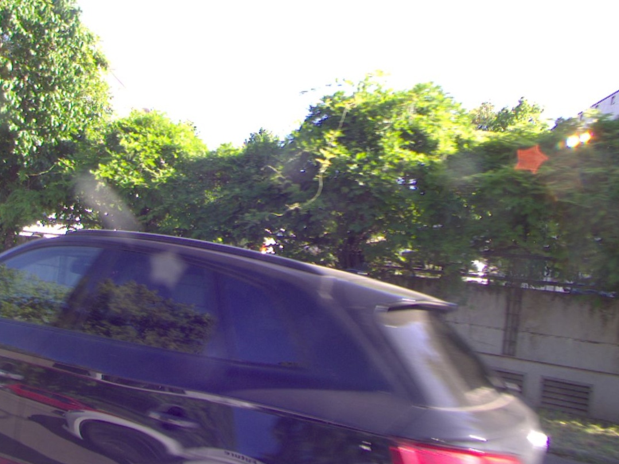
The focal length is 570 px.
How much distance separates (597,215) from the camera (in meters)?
7.21

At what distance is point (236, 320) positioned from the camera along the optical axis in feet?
7.28

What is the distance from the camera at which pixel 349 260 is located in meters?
10.1

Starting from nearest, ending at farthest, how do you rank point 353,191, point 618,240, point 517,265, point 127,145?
1. point 618,240
2. point 353,191
3. point 517,265
4. point 127,145

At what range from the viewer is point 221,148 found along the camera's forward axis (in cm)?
1101

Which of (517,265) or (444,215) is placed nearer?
(444,215)

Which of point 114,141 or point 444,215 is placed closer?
point 444,215

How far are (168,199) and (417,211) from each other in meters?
4.64

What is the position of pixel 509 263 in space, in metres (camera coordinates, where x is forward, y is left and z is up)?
(9.41, -3.10, -0.50)

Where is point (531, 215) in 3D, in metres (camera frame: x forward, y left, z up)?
(7.46, -2.70, 0.17)

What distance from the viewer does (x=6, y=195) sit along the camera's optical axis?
37.9 ft

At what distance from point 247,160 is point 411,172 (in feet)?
11.1

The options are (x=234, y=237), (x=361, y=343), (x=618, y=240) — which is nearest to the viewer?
(x=361, y=343)

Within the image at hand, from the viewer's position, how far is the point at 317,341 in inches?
80.3

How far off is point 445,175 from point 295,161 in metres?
2.13

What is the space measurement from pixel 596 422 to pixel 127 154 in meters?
8.86

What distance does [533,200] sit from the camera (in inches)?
301

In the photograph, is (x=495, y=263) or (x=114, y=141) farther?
(x=114, y=141)

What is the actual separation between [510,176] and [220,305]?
20.0ft

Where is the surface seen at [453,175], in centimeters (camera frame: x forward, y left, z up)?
(842, -199, 76)

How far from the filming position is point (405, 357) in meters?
2.12

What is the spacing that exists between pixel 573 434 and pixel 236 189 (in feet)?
20.3

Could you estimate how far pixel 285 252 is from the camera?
32.2 ft
